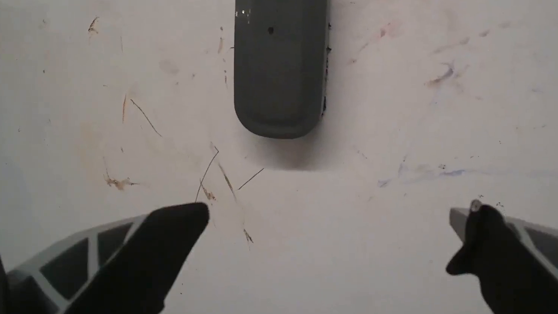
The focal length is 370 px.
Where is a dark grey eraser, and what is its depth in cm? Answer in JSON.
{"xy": [281, 40], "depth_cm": 22.4}
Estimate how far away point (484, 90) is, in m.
0.23
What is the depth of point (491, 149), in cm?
23.5
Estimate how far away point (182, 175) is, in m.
0.28
